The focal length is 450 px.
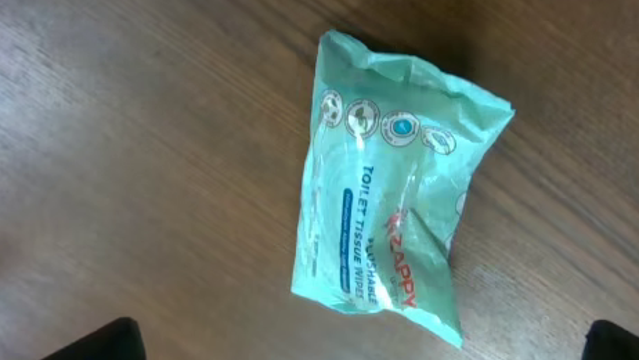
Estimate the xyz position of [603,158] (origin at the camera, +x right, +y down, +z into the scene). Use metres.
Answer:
(0.117, -0.009, 0.175)

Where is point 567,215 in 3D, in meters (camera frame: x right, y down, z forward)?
(0.108, 0.015, 0.186)

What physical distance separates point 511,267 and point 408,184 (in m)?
0.074

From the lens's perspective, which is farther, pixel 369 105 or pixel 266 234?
pixel 266 234

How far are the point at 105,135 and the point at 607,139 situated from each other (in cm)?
22.9

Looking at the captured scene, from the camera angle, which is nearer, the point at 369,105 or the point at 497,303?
the point at 369,105

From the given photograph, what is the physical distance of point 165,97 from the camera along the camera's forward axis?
0.215 m

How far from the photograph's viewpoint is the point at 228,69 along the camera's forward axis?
7.98 inches

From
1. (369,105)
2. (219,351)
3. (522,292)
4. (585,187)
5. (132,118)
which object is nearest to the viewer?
(369,105)

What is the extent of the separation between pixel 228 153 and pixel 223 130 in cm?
1.1

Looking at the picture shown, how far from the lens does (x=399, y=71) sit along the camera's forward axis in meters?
0.162

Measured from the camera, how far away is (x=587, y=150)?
0.576 ft

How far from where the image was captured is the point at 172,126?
0.219 meters

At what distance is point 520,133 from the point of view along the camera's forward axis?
18.0 cm

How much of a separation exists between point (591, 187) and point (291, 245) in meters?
0.139

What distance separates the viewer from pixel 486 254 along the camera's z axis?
201 mm

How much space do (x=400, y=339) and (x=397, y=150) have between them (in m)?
0.115

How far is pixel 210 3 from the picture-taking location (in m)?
0.195

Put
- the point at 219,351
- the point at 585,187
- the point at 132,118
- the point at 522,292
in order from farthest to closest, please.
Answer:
1. the point at 219,351
2. the point at 132,118
3. the point at 522,292
4. the point at 585,187

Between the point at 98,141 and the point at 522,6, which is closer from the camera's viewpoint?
the point at 522,6

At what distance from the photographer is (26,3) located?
21.7cm

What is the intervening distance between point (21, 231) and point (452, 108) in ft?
0.802

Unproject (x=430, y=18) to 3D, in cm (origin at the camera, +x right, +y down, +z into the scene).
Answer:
(4.4, -6.4, 17.5)
